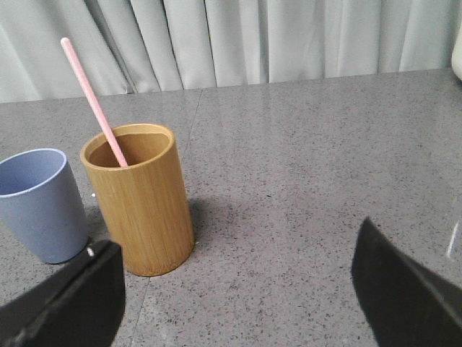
Q1. Would shoving the cup at x=40, y=202 rightward bring it closer to the middle of the picture?
A1. yes

Q2. Moving leftward in the image from the tall bamboo cylinder at x=141, y=199, is the gripper heading toward or away from the cup at x=40, y=202?
A2. toward

